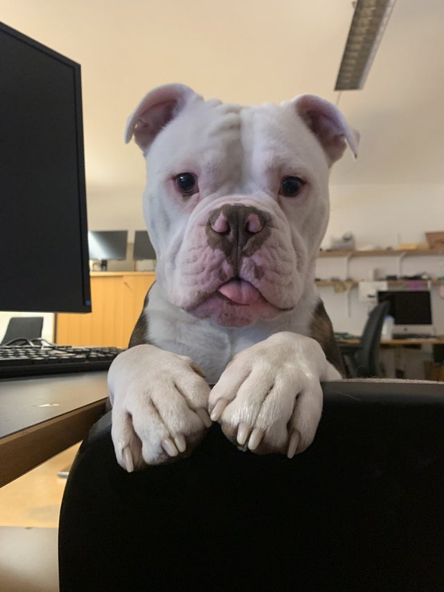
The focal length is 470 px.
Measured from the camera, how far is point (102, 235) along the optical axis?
6.25m

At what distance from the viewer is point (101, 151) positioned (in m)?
5.05

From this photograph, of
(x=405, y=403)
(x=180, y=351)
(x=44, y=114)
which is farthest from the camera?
(x=44, y=114)

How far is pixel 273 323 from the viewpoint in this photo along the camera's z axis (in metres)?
0.88

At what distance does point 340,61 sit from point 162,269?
3.14 m

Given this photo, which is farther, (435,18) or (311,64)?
(311,64)

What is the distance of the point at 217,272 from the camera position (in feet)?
2.56

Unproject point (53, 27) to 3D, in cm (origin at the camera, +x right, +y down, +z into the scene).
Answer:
(-110, -175, 305)

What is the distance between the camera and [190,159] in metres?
0.89

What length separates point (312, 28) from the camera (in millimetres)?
3041

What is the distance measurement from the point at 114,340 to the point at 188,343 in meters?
4.96

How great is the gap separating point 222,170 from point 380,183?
19.2 feet

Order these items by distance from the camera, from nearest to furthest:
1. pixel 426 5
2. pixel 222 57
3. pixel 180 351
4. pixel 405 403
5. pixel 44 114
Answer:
pixel 405 403, pixel 180 351, pixel 44 114, pixel 426 5, pixel 222 57

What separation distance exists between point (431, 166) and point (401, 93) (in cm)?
194

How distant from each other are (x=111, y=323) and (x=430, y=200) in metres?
4.45

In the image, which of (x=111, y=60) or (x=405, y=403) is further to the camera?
(x=111, y=60)

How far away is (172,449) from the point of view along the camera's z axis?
419 millimetres

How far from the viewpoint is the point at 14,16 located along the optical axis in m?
2.95

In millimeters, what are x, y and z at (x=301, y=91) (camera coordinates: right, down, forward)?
(672, -1730, 3953)

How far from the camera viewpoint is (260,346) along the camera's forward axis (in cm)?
60

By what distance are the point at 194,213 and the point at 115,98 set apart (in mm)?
3610

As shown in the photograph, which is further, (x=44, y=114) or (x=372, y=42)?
(x=372, y=42)

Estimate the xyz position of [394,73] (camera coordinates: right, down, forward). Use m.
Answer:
(1.34, -1.72, 3.62)
